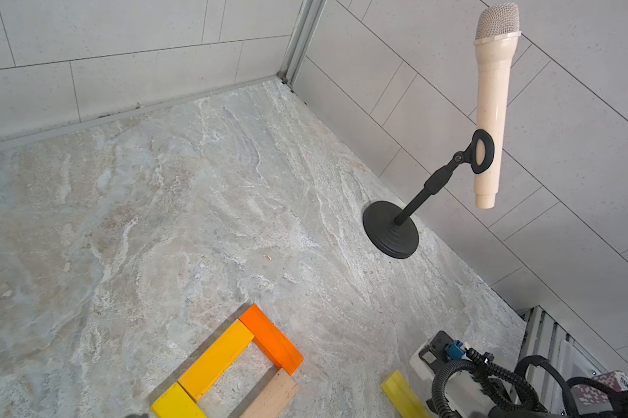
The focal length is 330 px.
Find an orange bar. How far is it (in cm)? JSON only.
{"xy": [271, 340], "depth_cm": 39.0}
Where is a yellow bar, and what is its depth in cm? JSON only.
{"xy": [404, 399], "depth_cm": 42.3}
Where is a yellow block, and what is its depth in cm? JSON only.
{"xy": [177, 409], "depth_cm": 31.5}
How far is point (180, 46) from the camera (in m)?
0.521
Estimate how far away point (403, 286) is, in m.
0.544
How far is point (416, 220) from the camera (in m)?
0.651
